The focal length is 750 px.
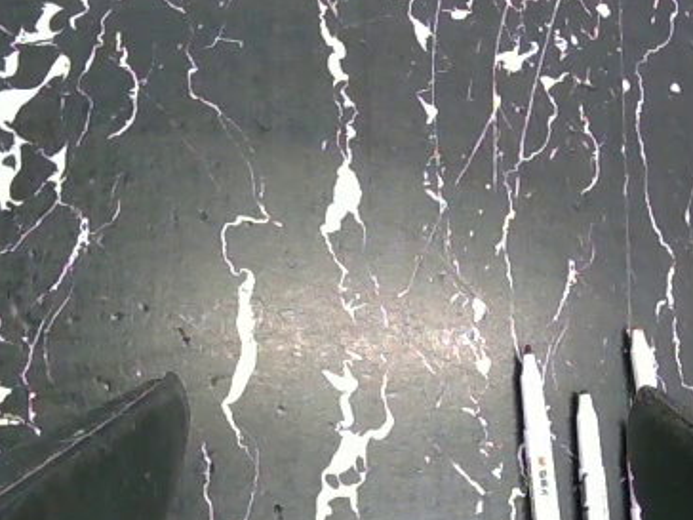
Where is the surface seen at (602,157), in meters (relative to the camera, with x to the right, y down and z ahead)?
(0.112, -0.045, 0.321)

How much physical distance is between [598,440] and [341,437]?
4.22 inches

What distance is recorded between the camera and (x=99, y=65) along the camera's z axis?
11.04 inches

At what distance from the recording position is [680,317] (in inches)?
12.37

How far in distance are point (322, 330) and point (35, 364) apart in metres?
0.098

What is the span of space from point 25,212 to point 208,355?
7.8 cm

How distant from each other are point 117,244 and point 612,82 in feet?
0.722

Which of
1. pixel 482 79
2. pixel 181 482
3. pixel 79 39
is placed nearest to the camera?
pixel 181 482

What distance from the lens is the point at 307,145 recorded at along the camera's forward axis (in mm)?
292

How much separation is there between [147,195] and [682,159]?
0.231 metres

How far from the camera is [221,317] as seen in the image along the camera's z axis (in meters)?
0.272

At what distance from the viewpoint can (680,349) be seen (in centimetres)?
31.1

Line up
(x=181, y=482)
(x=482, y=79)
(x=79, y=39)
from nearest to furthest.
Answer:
1. (x=181, y=482)
2. (x=79, y=39)
3. (x=482, y=79)

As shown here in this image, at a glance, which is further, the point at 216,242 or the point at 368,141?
the point at 368,141

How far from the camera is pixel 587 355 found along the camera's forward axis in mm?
301

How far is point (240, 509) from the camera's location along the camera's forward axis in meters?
0.260

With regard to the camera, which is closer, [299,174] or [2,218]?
[2,218]

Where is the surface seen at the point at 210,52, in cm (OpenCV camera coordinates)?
(-5.1, -7.7, 29.0)

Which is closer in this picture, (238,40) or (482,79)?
(238,40)

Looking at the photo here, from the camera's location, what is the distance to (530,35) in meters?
0.324

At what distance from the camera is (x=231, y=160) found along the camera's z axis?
0.284 m

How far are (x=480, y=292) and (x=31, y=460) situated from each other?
21.6 centimetres

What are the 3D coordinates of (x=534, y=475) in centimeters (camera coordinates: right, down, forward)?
(7.2, 8.3, 27.8)
